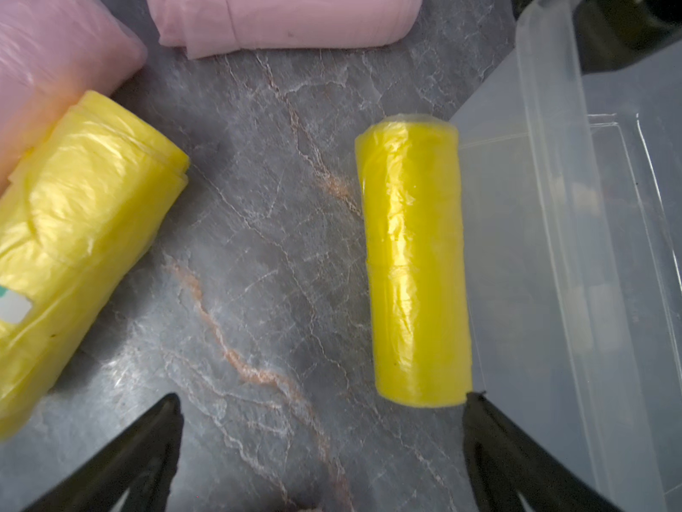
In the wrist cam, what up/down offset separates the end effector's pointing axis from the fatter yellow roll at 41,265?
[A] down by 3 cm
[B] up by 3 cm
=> [B] up by 3 cm
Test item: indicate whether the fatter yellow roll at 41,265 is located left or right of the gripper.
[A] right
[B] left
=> [B] left
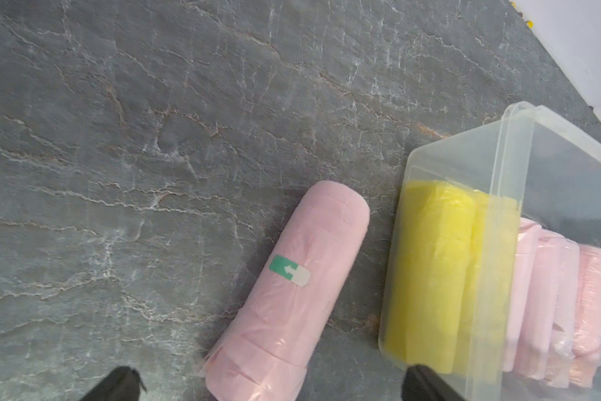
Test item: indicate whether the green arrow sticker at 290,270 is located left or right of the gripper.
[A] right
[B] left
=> [A] right
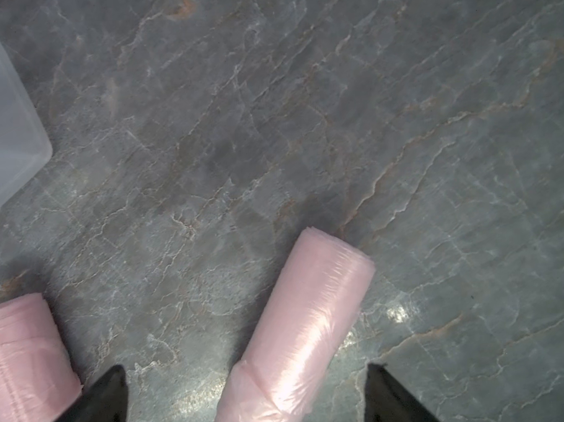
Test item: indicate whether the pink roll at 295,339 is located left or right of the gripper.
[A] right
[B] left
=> [A] right
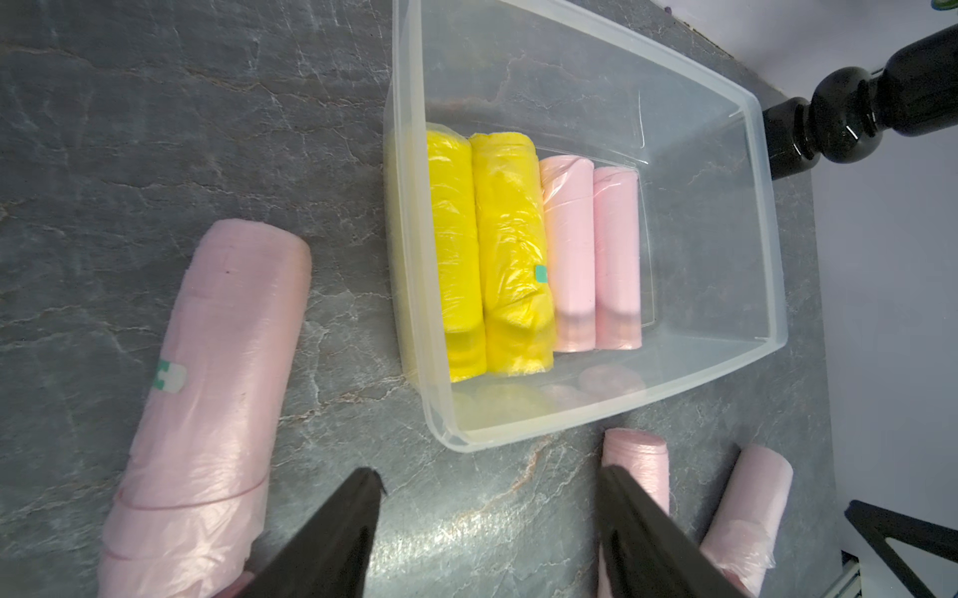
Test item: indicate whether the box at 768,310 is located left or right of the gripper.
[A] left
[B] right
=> [B] right
